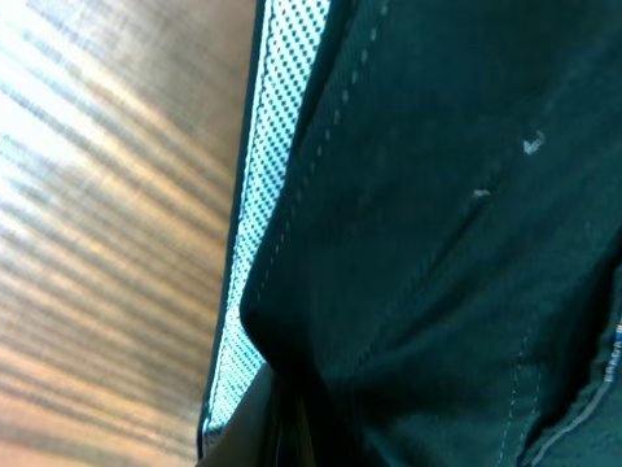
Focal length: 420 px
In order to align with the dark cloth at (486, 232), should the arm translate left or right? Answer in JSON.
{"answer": "right"}
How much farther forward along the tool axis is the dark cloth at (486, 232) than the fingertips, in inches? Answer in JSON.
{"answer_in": 1.5}
